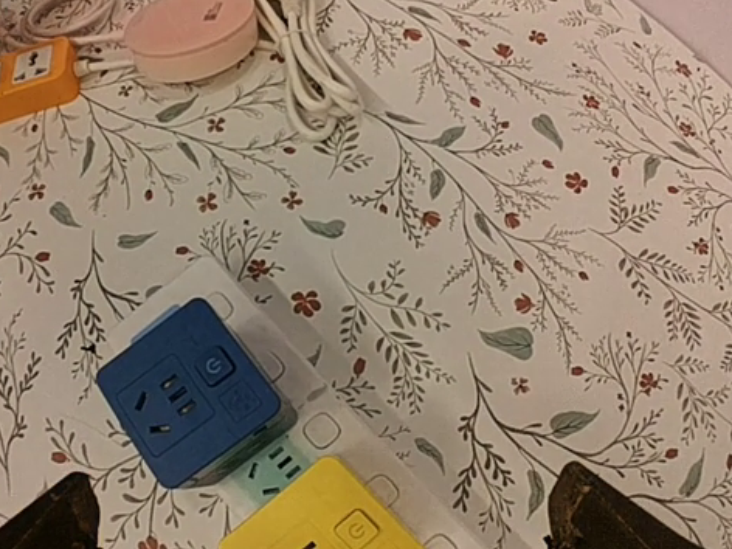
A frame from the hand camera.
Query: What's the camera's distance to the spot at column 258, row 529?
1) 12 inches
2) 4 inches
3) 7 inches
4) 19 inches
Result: 3) 7 inches
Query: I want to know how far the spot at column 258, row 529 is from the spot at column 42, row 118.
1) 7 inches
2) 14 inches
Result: 2) 14 inches
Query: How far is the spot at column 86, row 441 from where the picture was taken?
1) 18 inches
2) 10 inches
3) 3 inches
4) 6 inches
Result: 2) 10 inches
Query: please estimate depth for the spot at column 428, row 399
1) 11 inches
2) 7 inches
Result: 1) 11 inches
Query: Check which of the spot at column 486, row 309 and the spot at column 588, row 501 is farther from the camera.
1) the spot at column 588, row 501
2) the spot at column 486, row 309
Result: 2) the spot at column 486, row 309
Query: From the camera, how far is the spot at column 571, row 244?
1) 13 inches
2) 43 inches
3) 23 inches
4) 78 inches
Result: 1) 13 inches
